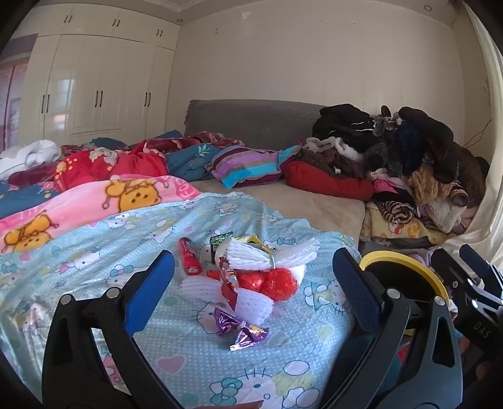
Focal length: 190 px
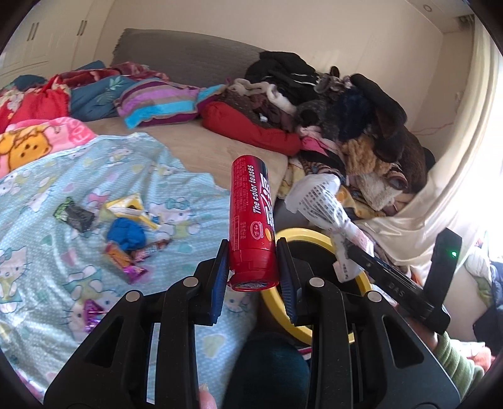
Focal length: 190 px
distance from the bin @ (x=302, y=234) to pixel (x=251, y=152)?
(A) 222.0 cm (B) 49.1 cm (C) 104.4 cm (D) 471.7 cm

(B)

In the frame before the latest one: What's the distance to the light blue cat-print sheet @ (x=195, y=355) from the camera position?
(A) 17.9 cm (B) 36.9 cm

(A)

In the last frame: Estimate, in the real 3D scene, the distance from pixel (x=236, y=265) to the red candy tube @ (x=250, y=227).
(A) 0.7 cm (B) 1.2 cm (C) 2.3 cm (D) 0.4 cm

(C)

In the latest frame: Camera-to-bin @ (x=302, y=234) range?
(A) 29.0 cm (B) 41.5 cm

(B)

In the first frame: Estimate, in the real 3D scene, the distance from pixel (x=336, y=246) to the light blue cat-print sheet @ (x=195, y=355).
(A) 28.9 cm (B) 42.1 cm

(B)

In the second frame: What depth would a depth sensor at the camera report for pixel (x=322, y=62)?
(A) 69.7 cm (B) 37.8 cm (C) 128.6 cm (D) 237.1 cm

(C)

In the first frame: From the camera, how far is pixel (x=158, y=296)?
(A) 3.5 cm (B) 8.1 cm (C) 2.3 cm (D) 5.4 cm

(B)

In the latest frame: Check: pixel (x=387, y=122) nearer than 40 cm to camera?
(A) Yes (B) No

(B)

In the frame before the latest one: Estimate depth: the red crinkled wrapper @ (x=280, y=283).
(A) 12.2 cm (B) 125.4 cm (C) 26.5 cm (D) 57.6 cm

(C)

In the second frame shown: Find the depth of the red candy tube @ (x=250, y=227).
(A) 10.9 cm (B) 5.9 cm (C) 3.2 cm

(A)

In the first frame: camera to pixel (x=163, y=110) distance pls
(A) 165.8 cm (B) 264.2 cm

(B)

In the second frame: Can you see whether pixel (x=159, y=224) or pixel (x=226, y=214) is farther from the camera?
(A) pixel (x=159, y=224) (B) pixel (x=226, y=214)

(B)

